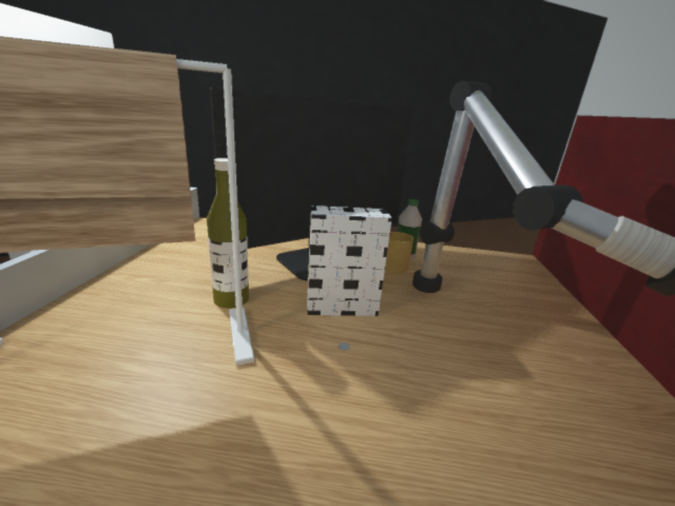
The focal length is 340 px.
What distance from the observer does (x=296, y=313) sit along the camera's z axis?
72.1cm

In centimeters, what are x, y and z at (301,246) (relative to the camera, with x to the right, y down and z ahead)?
(-11.3, -2.1, 106.0)

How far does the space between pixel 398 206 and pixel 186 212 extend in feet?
2.244

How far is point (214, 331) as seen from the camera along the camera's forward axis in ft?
2.124

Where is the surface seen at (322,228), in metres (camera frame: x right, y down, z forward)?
(-0.029, -0.047, 0.642)

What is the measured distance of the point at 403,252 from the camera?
91.0 centimetres

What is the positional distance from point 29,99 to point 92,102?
6.3 cm

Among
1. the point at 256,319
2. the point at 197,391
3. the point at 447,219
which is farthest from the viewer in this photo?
the point at 447,219

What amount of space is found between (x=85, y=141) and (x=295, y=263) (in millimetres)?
557

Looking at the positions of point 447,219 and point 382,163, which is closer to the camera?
point 447,219

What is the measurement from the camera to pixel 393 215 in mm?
1064

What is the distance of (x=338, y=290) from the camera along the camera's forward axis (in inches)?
27.54

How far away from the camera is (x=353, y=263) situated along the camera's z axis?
67.7 cm

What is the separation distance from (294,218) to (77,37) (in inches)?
46.40

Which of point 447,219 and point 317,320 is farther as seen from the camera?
point 447,219

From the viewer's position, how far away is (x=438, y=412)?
0.510 meters

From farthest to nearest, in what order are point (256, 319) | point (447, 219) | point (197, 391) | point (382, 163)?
1. point (382, 163)
2. point (447, 219)
3. point (256, 319)
4. point (197, 391)

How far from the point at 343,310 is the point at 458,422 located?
0.997 ft

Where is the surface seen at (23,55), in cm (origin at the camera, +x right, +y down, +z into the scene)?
(-35.5, -22.4, 38.6)

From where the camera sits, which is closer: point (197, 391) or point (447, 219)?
point (197, 391)

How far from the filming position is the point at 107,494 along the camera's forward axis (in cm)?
37.5

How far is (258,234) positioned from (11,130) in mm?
468

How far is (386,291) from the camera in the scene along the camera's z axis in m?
0.836
